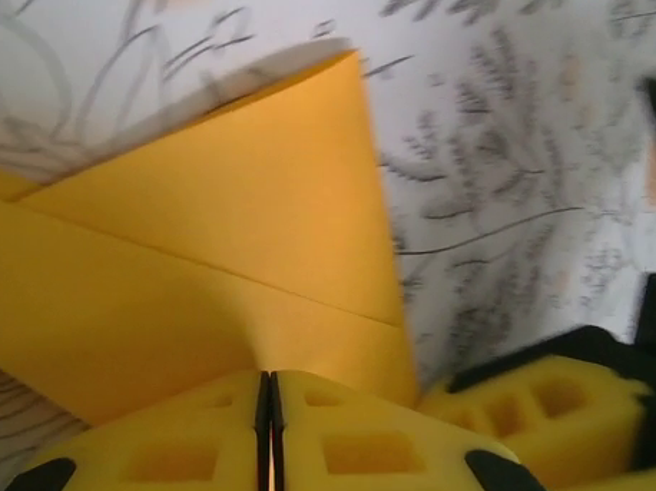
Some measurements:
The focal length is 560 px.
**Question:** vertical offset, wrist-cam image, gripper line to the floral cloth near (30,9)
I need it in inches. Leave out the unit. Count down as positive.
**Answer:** -2.5

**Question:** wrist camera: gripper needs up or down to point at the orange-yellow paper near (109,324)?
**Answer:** up

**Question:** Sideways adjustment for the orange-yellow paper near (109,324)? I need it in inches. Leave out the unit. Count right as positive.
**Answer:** -0.9

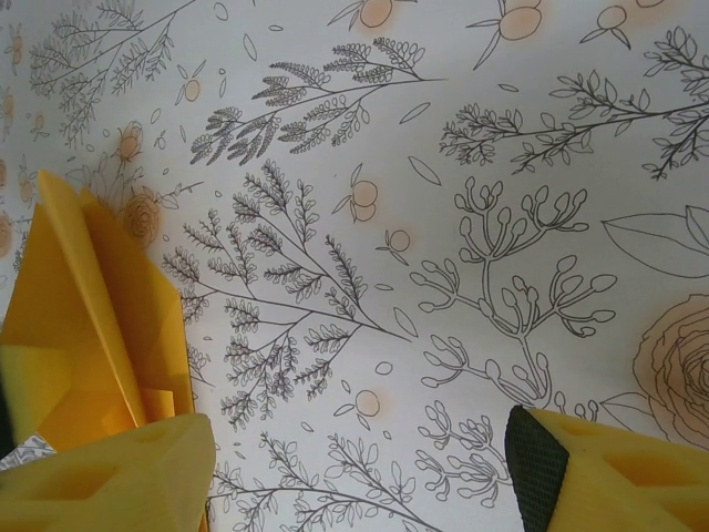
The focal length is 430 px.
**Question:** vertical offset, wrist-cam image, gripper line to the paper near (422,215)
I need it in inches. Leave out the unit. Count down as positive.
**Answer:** -1.1

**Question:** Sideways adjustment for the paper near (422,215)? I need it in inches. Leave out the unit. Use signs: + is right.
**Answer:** 0.8

